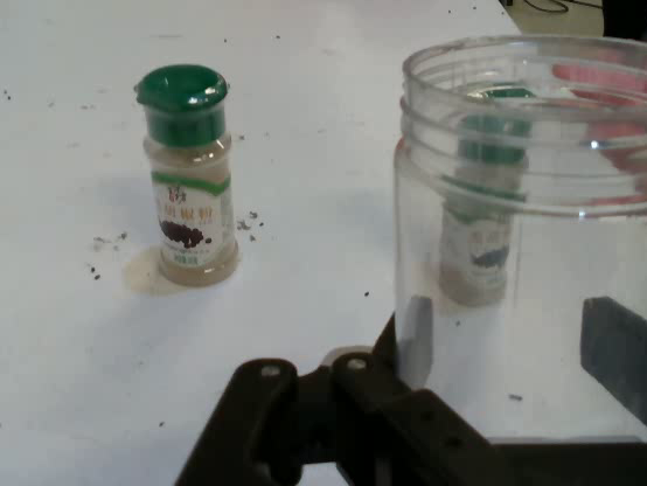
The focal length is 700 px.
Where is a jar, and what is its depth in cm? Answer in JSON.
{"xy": [188, 140], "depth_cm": 30.2}
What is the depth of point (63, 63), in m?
0.536
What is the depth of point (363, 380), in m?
0.131
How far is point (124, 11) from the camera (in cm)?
61.8
